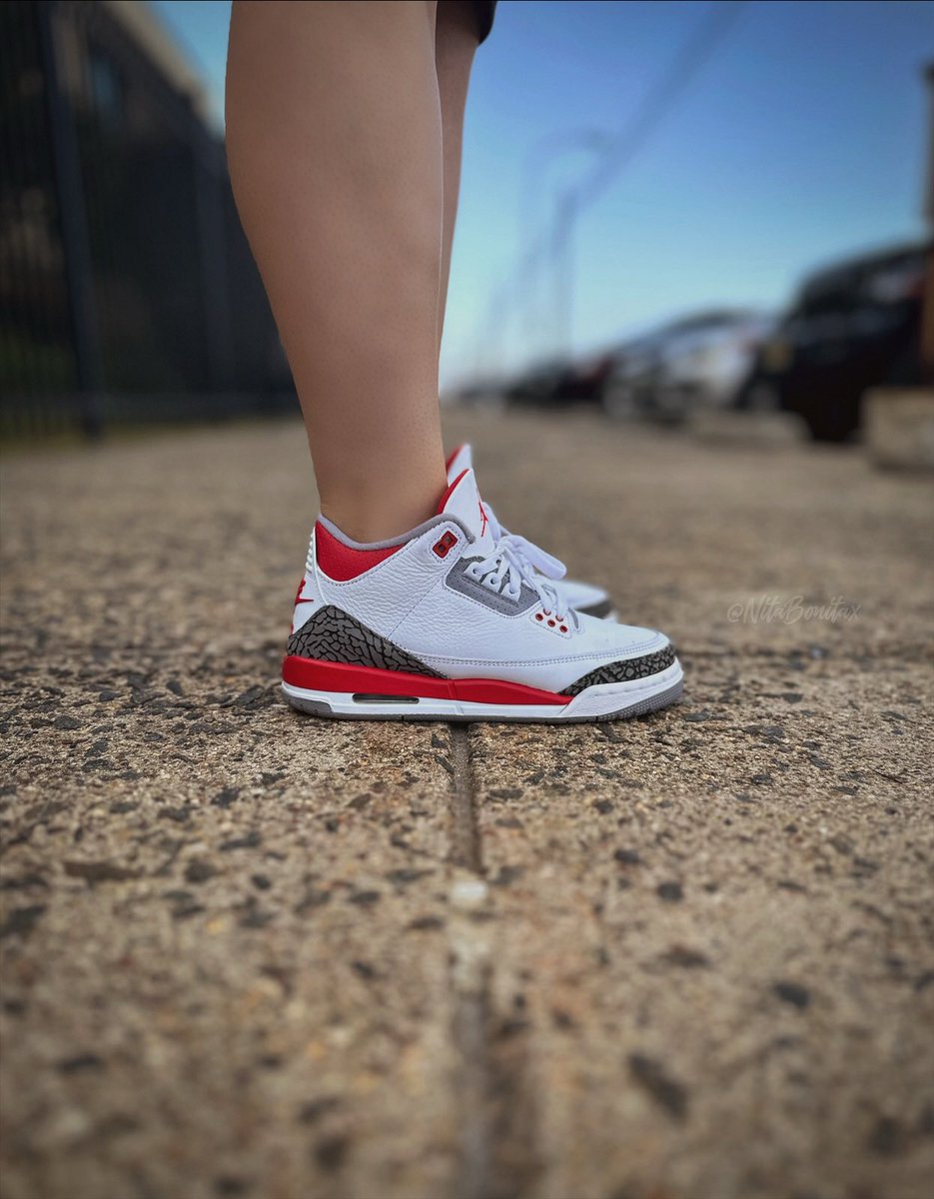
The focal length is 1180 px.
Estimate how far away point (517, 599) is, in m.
0.860
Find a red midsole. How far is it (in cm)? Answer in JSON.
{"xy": [409, 683], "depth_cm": 85.1}
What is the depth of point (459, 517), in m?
0.835
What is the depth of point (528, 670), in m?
0.854
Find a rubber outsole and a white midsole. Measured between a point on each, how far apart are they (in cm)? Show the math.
Rubber outsole: at (494, 717), depth ≈ 85.5 cm
White midsole: at (462, 709), depth ≈ 85.5 cm
Gap in the image plane ≈ 2.4 cm
Depth gap = 85.5 - 85.5 = 0.0 cm
Straight-line distance = sqrt(gap in the image plane^2 + depth gap^2) = sqrt(2.4^2 + 0.0^2) = 2.4 cm
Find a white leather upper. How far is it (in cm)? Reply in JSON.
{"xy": [468, 619], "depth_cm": 84.7}
